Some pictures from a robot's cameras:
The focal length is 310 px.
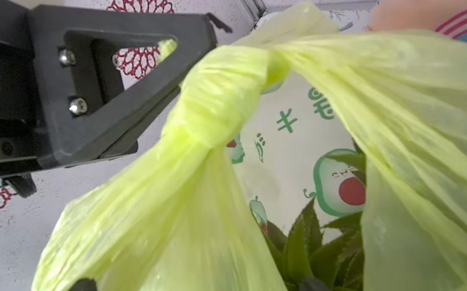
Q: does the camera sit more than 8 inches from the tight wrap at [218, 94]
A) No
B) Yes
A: A)
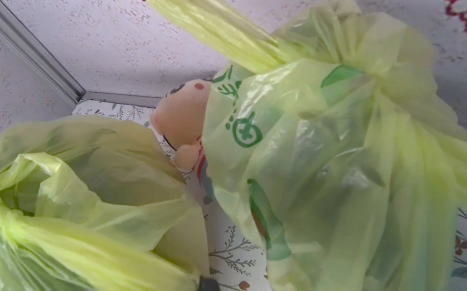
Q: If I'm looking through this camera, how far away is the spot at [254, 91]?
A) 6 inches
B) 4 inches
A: A)
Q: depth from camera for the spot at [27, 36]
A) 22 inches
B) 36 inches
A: A)
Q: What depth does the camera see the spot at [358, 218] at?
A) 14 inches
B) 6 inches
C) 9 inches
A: B)
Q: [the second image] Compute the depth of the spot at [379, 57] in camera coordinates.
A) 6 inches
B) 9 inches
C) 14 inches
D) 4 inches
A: A)
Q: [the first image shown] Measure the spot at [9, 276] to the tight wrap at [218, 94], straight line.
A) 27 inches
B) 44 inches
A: A)
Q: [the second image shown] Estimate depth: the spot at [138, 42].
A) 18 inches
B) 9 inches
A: A)
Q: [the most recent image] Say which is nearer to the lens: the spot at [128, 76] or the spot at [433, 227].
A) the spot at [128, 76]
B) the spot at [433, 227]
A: B)
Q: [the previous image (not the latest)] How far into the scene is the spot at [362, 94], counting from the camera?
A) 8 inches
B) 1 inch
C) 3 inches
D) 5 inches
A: D)
